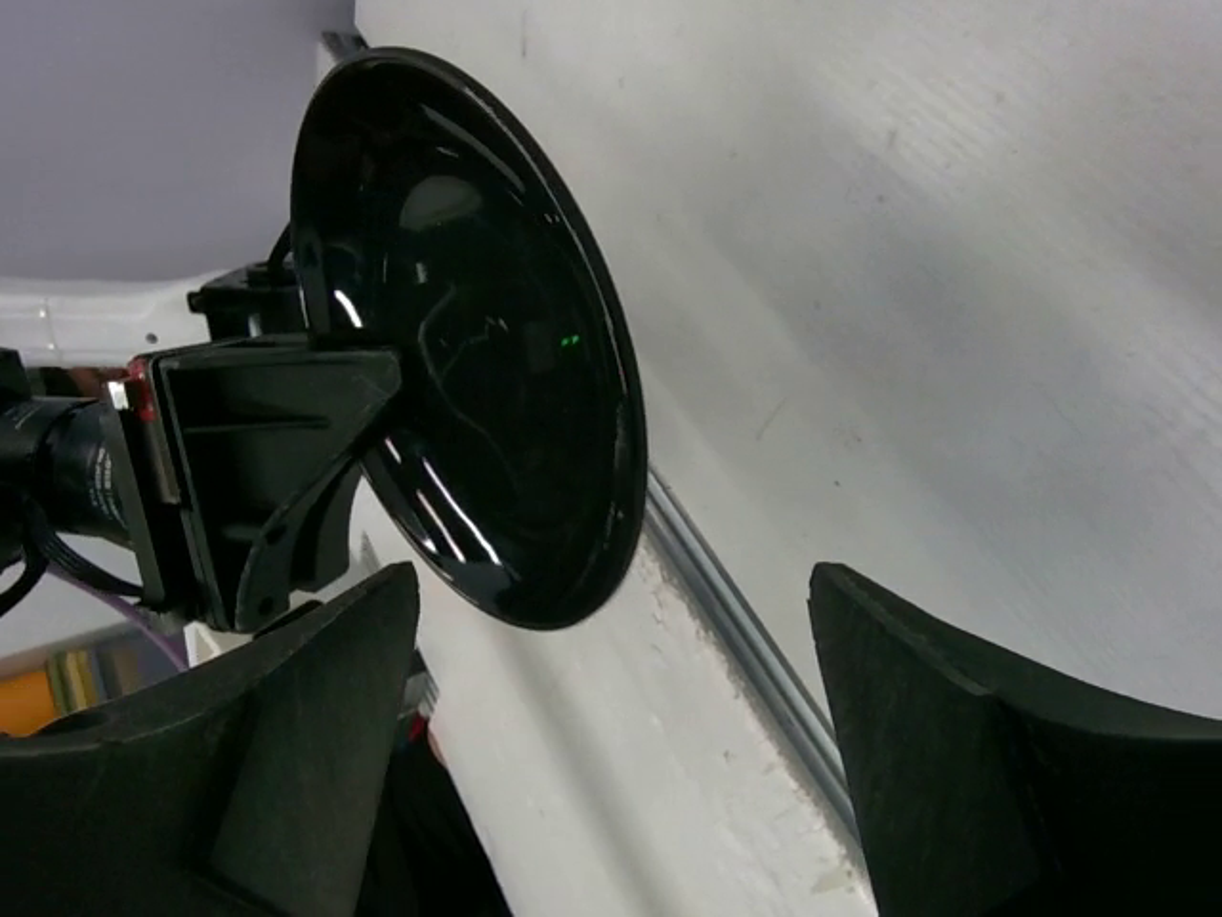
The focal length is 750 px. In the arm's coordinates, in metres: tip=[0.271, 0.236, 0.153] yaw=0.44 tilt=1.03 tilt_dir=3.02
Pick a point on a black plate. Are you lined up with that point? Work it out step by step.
Black plate: pixel (443, 237)
Spot straight below the gripper: (1030, 425)
Gap right in the image ≈ -0.086 m
Gap up in the image ≈ 0.060 m
Image right, in the arm's axes = (cos(yaw), sin(yaw)) = (cos(0.44), sin(0.44)) = (0.905, 0.426)
Image up, in the arm's axes = (-sin(yaw), cos(yaw)) = (-0.426, 0.905)
Move = gap right * image right + gap up * image up = -0.086 * (0.905, 0.426) + 0.060 * (-0.426, 0.905) = (-0.103, 0.018) m
New position = tip + move = (0.271, 0.236) + (-0.103, 0.018) = (0.168, 0.254) m
Distance to move = sqrt((-0.103)^2 + 0.018^2) = 0.105 m
Lined up (within 0.02 m)? 0.105 >= 0.02, so no
